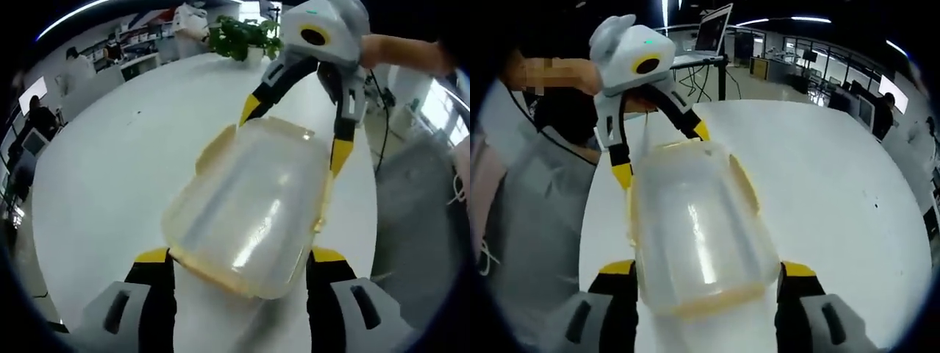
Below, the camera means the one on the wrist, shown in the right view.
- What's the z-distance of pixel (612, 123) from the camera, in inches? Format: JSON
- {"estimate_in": 5.4}
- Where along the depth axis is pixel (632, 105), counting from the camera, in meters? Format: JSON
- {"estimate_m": 0.186}
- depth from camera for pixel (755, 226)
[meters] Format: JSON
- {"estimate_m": 0.193}
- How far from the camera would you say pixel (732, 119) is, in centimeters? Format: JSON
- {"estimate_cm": 37.9}
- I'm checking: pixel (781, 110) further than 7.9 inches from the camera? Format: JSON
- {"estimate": true}
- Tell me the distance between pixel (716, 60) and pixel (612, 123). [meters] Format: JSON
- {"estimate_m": 0.466}
